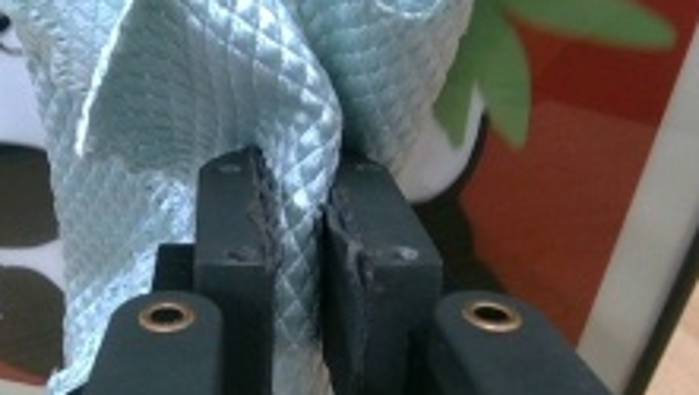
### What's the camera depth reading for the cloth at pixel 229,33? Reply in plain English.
It's roughly 8.3cm from the lens.

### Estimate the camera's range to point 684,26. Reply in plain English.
9.1cm or so.

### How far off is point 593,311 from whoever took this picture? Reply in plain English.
About 12.4cm.

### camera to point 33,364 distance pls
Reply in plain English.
About 16.2cm.

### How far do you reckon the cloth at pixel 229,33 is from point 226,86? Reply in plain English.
Around 0.8cm.

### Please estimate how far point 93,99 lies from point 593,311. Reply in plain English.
Somewhere around 8.8cm.

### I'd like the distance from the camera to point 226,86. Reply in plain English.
That's 8.8cm.

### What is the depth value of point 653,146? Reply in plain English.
Its depth is about 10.2cm.

